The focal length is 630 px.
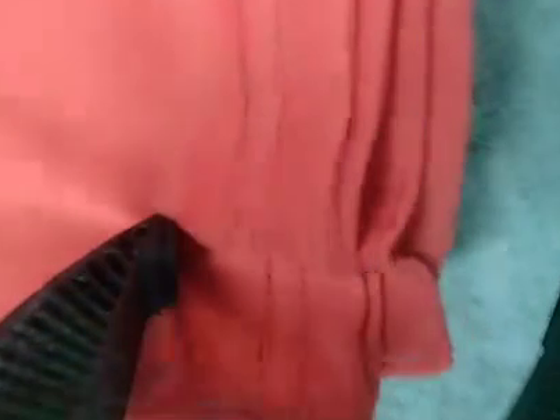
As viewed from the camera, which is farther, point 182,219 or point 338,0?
point 182,219

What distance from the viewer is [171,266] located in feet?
0.41

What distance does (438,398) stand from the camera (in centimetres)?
14.7

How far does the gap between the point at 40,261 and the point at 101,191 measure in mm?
22

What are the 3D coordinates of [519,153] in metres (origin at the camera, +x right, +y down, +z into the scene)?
(0.043, -0.011, 0.119)

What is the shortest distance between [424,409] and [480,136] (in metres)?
0.07

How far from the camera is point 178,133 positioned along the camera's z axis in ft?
0.39

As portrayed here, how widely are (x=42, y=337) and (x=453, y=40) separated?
0.08 metres

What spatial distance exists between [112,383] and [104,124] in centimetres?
4.7

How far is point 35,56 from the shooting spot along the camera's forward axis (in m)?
0.11

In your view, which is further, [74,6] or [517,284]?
[517,284]

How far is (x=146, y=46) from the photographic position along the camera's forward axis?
4.30 inches

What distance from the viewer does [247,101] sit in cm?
11.0

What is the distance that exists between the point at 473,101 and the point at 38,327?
8.2 centimetres

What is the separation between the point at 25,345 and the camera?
0.09 m

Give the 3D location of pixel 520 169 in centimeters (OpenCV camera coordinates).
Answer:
(4.4, -0.8, 12.1)

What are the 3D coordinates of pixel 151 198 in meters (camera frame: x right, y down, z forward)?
(-0.026, -0.002, 0.124)

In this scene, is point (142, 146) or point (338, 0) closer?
point (338, 0)

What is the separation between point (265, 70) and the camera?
0.349 ft

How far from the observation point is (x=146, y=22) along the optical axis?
4.21 inches

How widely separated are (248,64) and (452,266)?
58 millimetres
